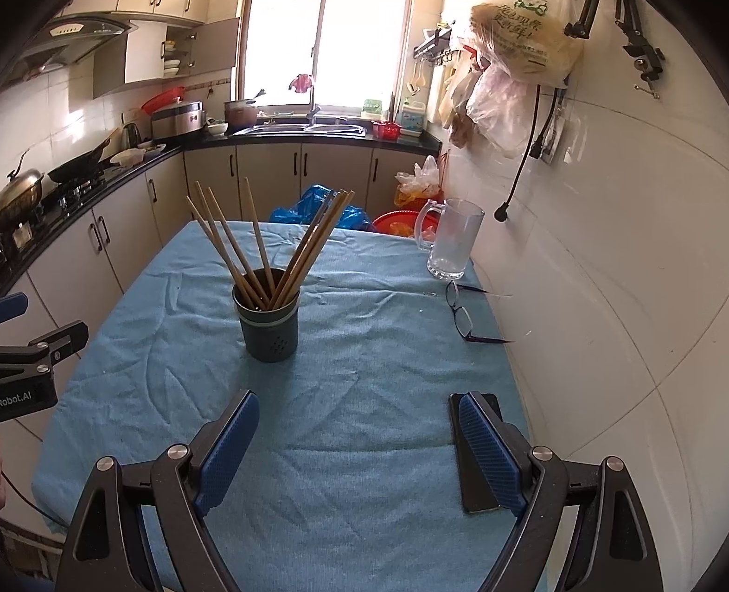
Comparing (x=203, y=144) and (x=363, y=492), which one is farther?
(x=203, y=144)

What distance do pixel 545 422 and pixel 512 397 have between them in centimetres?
18.1

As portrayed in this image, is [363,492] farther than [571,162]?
No

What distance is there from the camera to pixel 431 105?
1.352 meters

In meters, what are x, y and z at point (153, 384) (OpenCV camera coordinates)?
(-0.285, 0.114, 0.294)

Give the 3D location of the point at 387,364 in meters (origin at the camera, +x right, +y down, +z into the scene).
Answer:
(0.032, 0.094, 0.385)

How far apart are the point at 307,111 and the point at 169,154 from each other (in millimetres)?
983

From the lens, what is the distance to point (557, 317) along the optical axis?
0.459m

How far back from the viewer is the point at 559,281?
0.465 m

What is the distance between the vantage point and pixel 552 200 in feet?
1.588

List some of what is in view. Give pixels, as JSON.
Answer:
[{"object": "clear glass mug", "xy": [452, 241]}]

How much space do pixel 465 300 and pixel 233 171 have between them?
4.685 feet

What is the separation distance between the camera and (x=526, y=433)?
12.38 inches

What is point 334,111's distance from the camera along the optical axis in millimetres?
1647

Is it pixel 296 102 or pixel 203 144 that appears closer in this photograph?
pixel 203 144

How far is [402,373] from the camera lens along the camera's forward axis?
0.376 m

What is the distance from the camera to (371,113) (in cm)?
163.3

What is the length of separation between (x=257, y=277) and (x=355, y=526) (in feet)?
1.021
